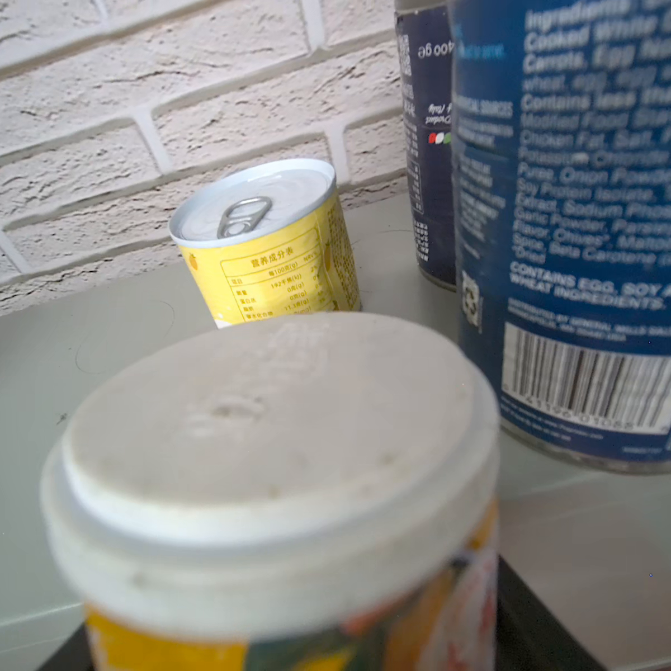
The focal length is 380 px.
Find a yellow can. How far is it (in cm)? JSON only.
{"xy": [259, 231], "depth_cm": 13.7}
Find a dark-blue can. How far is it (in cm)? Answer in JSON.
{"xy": [665, 141], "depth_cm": 5.7}
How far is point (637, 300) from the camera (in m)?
0.07
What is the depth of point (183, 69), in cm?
27.2
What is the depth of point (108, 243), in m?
0.35
